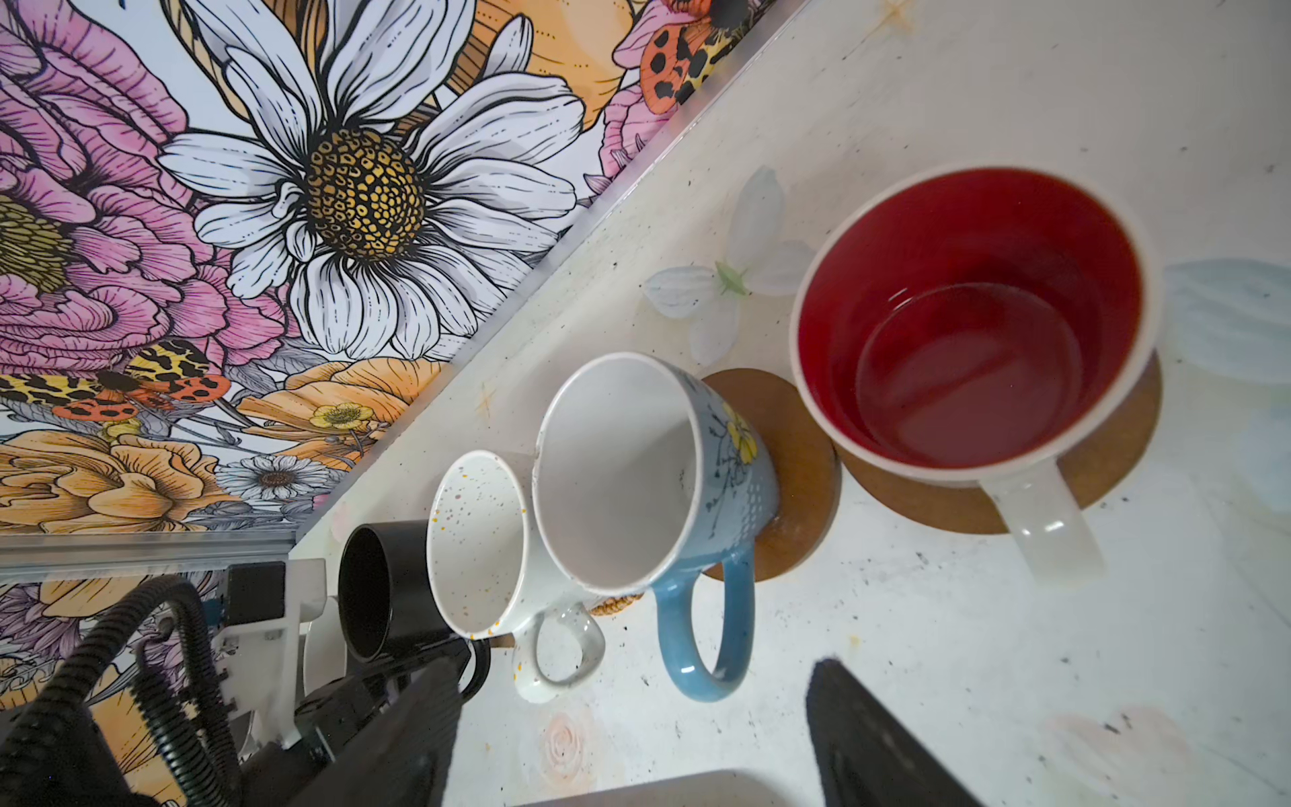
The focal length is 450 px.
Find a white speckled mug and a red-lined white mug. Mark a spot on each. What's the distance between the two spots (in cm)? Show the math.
White speckled mug: at (473, 564), depth ≈ 27.3 cm
Red-lined white mug: at (979, 304), depth ≈ 17.8 cm
Difference in the image plane ≈ 26.3 cm
Depth difference = 27.3 - 17.8 = 9.5 cm
Total distance = sqrt(difference in the image plane^2 + depth difference^2) = sqrt(26.3^2 + 9.5^2) = 28.0 cm
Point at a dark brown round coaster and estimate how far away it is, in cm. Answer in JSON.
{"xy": [1105, 455], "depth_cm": 16.0}
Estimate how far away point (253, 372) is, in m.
0.434
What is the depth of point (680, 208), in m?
0.309
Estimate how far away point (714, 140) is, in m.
0.300
